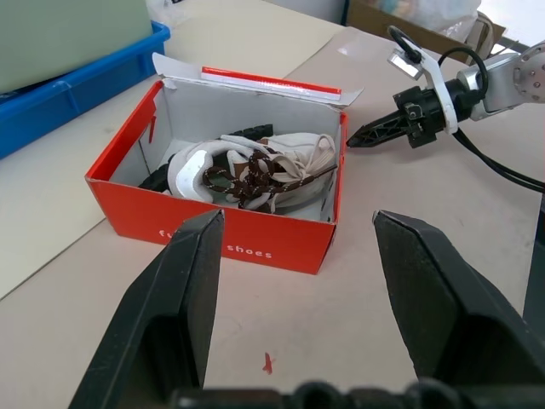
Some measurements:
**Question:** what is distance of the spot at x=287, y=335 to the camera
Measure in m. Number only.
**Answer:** 0.27

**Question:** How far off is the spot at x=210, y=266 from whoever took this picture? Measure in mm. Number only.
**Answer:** 80

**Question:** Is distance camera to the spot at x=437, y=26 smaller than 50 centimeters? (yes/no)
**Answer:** No

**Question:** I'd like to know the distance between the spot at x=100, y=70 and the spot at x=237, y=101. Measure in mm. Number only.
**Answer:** 190

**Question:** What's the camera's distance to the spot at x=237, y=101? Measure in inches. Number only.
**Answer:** 14

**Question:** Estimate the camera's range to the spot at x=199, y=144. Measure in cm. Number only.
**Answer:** 28

